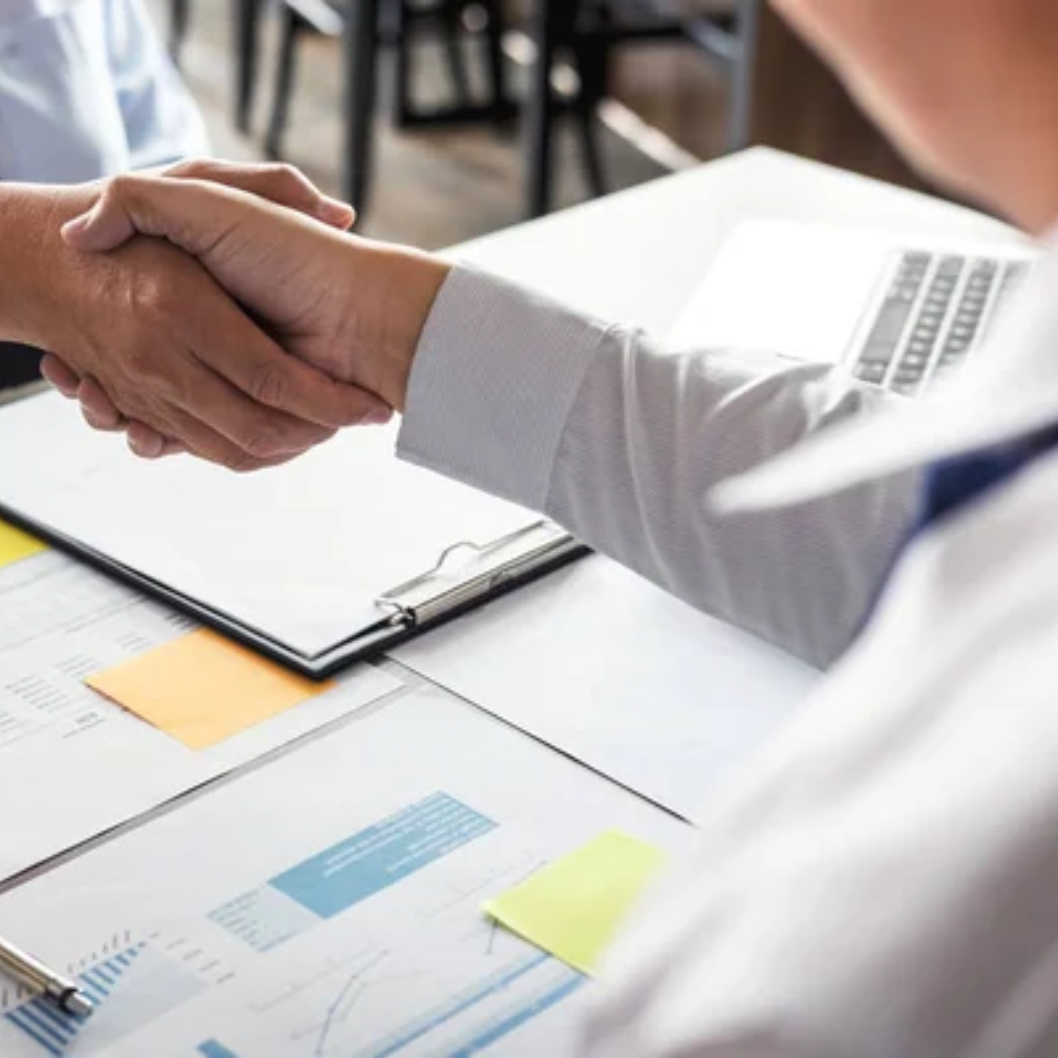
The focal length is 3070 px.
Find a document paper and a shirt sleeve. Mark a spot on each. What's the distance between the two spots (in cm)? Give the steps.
Document paper: pixel (223, 517), depth ≈ 157.5 cm
Shirt sleeve: pixel (654, 458), depth ≈ 143.8 cm
Gap in the image plane ≈ 21.2 cm
Depth gap = 157.5 - 143.8 = 13.7 cm
Straight-line distance = √(gap in the image plane² + depth gap²) = √(21.2² + 13.7²) = 25.2 cm
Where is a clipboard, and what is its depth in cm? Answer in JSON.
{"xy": [249, 628], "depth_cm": 146.5}
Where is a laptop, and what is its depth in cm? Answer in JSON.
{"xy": [855, 300], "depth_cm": 173.9}
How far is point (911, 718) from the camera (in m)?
0.944
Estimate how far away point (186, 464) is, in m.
1.639
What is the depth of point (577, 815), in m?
1.339
